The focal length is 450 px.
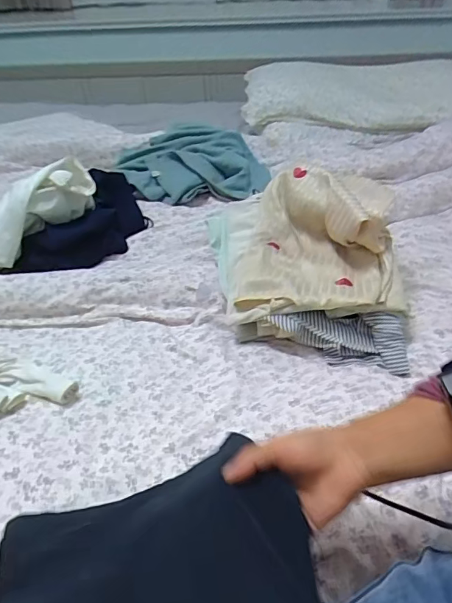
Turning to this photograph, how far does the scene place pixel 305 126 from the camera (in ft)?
4.37

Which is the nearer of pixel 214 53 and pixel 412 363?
pixel 412 363

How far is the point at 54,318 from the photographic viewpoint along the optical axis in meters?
0.71

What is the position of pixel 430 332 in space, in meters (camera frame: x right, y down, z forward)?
(0.307, 0.046, 0.673)

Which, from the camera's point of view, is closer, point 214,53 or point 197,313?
point 197,313

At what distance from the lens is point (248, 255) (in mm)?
704

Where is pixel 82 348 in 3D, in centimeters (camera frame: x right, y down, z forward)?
(-21.2, 7.0, 66.5)

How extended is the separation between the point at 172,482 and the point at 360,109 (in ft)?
4.25

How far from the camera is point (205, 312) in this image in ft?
2.37

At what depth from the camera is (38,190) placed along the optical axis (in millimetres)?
735

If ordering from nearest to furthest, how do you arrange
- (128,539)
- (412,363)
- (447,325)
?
(128,539), (412,363), (447,325)

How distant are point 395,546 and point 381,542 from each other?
1.5 cm

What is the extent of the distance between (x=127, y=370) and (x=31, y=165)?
29.19 inches

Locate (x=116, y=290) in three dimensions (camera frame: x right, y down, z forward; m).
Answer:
(-0.177, -0.018, 0.726)

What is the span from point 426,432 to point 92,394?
0.41 metres

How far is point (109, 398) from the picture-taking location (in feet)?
1.94

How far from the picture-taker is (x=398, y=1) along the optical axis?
2.34 metres

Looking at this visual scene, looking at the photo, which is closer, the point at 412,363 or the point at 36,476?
the point at 36,476

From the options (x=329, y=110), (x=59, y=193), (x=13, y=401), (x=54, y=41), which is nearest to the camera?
(x=13, y=401)

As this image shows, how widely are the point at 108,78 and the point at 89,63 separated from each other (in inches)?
6.38

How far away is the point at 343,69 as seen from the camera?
152.4 cm

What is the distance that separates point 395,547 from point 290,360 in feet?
0.88

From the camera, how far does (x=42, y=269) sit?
0.76 m
